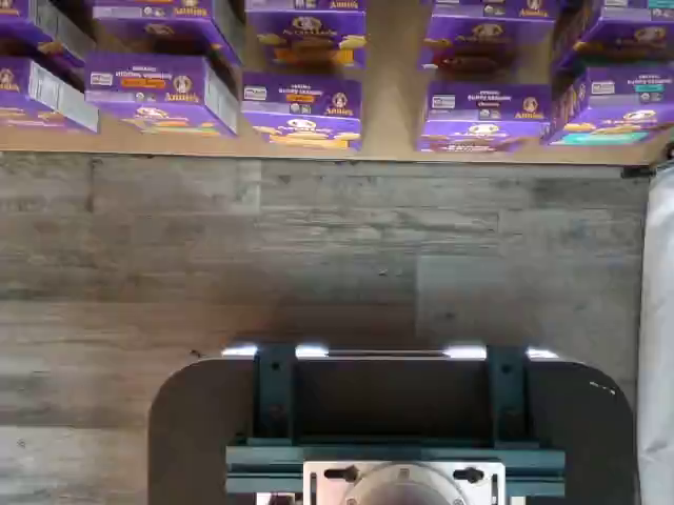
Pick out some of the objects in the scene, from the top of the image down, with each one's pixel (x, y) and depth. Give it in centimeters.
- purple snack box: [200, 26], 79.3 cm
- purple snack box: [605, 29], 77.6 cm
- purple snack box: [290, 32], 82.3 cm
- purple snack box: [462, 35], 80.2 cm
- purple snack box: [154, 94], 75.2 cm
- purple snack box: [31, 96], 78.7 cm
- purple snack box: [630, 104], 73.6 cm
- purple snack box: [294, 110], 74.5 cm
- purple snack box: [458, 117], 74.1 cm

